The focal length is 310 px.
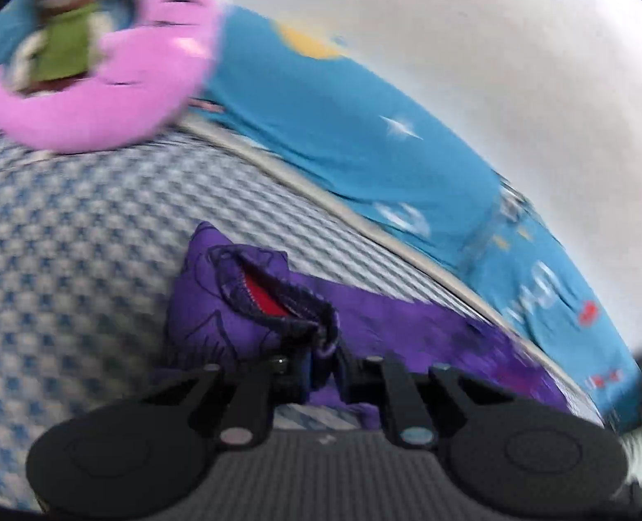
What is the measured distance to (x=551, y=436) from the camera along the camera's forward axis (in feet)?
0.155

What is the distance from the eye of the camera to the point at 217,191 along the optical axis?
318 millimetres

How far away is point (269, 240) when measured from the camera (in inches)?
12.42

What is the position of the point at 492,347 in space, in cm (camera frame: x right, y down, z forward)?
(22.6, 11.3, 34.7)

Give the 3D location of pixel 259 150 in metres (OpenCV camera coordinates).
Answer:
(-0.082, -0.148, 0.389)

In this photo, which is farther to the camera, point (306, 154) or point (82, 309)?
point (306, 154)

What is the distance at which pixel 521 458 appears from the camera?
44 mm

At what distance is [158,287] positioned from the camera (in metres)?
0.224

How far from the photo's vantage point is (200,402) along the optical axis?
0.234ft

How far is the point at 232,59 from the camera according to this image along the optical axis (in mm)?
355

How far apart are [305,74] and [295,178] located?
0.149 metres

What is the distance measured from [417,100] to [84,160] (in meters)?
0.459

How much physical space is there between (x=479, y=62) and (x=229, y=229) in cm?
44.4

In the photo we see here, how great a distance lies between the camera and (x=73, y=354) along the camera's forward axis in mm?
153

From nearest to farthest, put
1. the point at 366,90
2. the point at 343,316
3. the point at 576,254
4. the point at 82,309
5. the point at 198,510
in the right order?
the point at 198,510, the point at 82,309, the point at 343,316, the point at 366,90, the point at 576,254

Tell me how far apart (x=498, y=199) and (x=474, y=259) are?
4.00 inches

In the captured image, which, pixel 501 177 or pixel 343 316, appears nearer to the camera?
pixel 343 316
